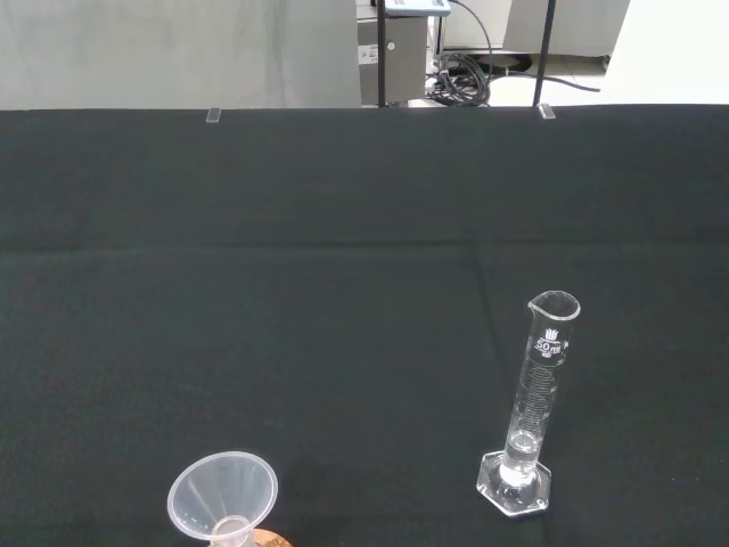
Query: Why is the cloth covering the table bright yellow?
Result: It's actually black, not yellow.
Query: How far does the spot at pixel (x=291, y=150) lie from the point of view of this shot, in centimetres? Roughly is fine. Digits only.
Result: 96
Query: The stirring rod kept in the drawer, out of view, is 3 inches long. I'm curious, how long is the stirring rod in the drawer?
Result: 3 inches
Query: How far is the funnel located at (x=223, y=496) located from the spot at pixel (x=517, y=131), in centimetres? Roughly is fine. Digits only.
Result: 74
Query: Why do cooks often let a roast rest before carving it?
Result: Resting helps the meat hold on to its juices when it's sliced.
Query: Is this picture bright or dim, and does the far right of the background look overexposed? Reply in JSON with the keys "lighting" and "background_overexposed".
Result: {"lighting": "bright", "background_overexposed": true}
Query: What's the z-distance of the cylinder located at (x=533, y=406) from the camera, in centimetres? Roughly is fine. Digits only.
Result: 49
Query: Please tell me the depth of the funnel located at (x=223, y=496) as seen from the camera. In centimetres, please. Roughly is fine. Digits only.
Result: 43
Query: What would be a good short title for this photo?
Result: Lab Glassware on a Dark Table
